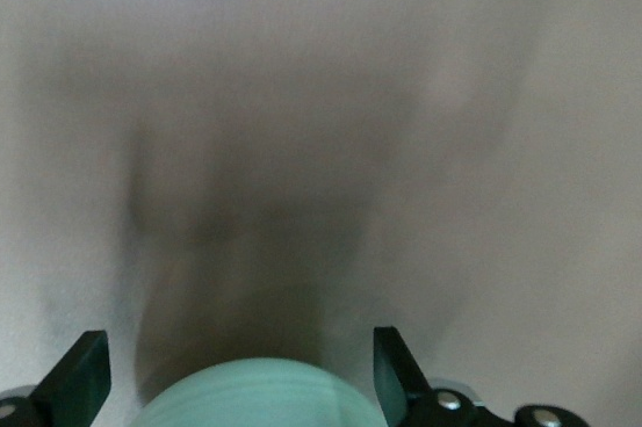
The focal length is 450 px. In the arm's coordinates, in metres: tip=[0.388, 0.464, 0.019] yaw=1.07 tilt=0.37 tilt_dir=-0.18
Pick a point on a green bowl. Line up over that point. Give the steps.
Green bowl: pixel (253, 395)
Spot straight below the gripper: (243, 333)
Error right in the image ≈ 0.001 m
Error up in the image ≈ -0.004 m
Image right, in the arm's axes = (cos(yaw), sin(yaw)) = (cos(1.07), sin(1.07)) = (0.480, 0.877)
Image up, in the arm's axes = (-sin(yaw), cos(yaw)) = (-0.877, 0.480)
Move = error right * image right + error up * image up = 0.001 * (0.480, 0.877) + (-0.004) * (-0.877, 0.480) = (0.004, -0.001) m
Goal = tip + move = (0.388, 0.464) + (0.004, -0.001) = (0.392, 0.463) m
Distance to move = sqrt(0.004^2 + (-0.001)^2) = 0.004 m
Already lined up (within 0.02 m)? 0.004 < 0.02, so yes
